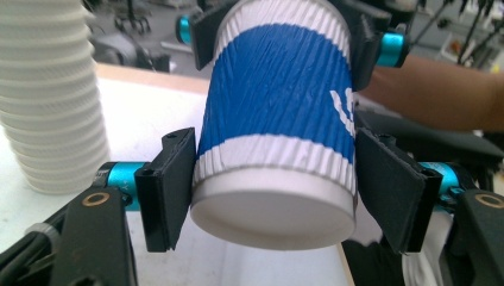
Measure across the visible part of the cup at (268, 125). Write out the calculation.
True span ≈ 5.4 cm
Edge pixels: (203, 125), (353, 125)
Apparent span = 353 - 203 = 150 px
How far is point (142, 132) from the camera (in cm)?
36.2
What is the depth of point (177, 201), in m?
0.082
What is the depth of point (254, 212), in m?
0.083
